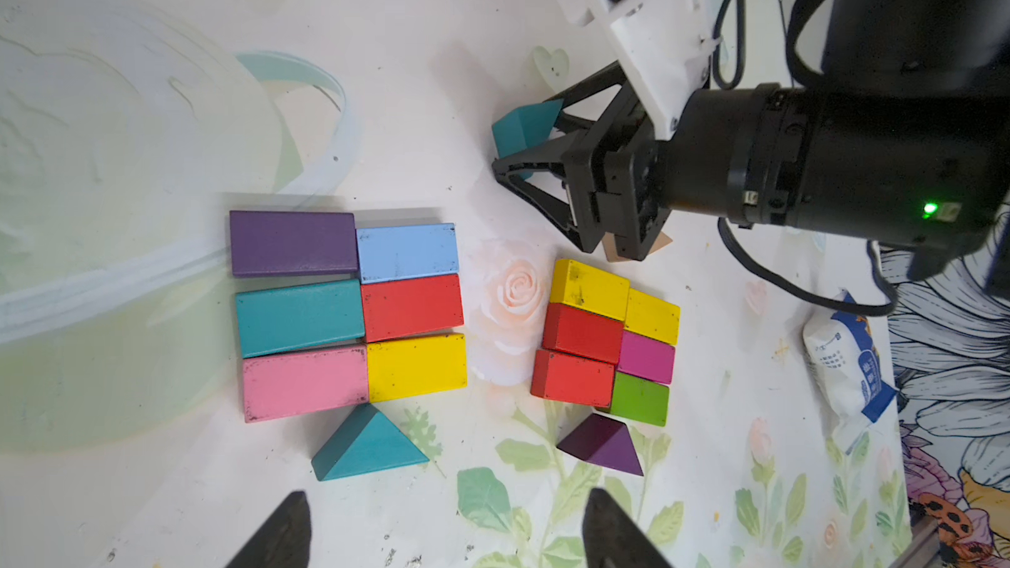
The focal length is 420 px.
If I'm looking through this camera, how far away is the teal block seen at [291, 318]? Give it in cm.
Approximately 20.9 cm.
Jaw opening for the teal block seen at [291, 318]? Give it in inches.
Around 1.1 in across.
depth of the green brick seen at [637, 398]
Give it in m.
Around 0.315 m.
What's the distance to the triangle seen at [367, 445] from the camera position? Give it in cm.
Somewhere near 20.9 cm.
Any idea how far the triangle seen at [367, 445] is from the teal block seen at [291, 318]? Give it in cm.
Around 7.0 cm.
